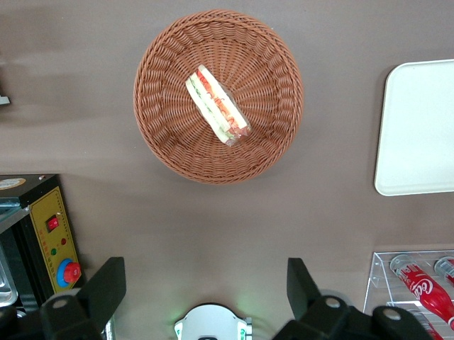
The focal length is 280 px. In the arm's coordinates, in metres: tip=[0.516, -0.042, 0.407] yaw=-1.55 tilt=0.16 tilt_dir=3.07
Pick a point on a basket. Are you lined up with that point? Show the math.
Basket: at (164, 141)
Spot straight below the gripper: (224, 135)
Gap right in the image ≈ -0.112 m
Gap up in the image ≈ -0.004 m
Image right, in the arm's axes = (cos(yaw), sin(yaw)) = (cos(-1.55), sin(-1.55)) = (0.021, -1.000)
Image up, in the arm's axes = (-sin(yaw), cos(yaw)) = (1.000, 0.021)
Move = gap right × image right + gap up × image up = -0.112 × (0.021, -1.000) + (-0.004) × (1.000, 0.021) = (-0.006, 0.112) m
Target = tip + move = (0.516, -0.042) + (-0.006, 0.112) = (0.510, 0.070) m
Distance to move = √((-0.006)² + 0.112²) = 0.112 m
Lined up (within 0.02 m)? 0.112 ≥ 0.02, so no
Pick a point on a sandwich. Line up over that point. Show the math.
Sandwich: at (218, 105)
Spot straight below the gripper: (224, 135)
Gap right in the image ≈ -0.006 m
Gap up in the image ≈ 0.065 m
Image right, in the arm's axes = (cos(yaw), sin(yaw)) = (cos(-1.55), sin(-1.55)) = (0.021, -1.000)
Image up, in the arm's axes = (-sin(yaw), cos(yaw)) = (1.000, 0.021)
Move = gap right × image right + gap up × image up = -0.006 × (0.021, -1.000) + 0.065 × (1.000, 0.021) = (0.065, 0.007) m
Target = tip + move = (0.516, -0.042) + (0.065, 0.007) = (0.581, -0.035) m
Distance to move = √(0.065² + 0.007²) = 0.065 m
Lined up already (within 0.02 m)? 0.065 ≥ 0.02, so no
